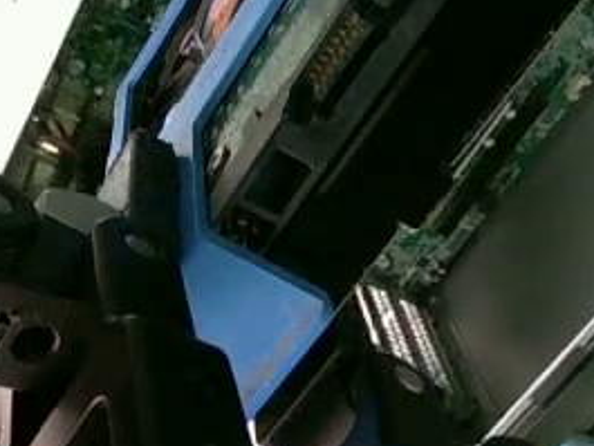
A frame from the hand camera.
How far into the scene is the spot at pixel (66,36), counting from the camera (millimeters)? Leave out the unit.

303

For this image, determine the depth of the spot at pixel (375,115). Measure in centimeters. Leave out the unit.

13.1

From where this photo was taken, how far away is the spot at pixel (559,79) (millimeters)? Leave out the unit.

483

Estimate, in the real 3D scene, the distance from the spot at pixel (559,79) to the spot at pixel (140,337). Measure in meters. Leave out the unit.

0.427

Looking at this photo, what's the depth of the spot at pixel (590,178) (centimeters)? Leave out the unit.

44.1

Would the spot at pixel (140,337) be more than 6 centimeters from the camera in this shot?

Yes.

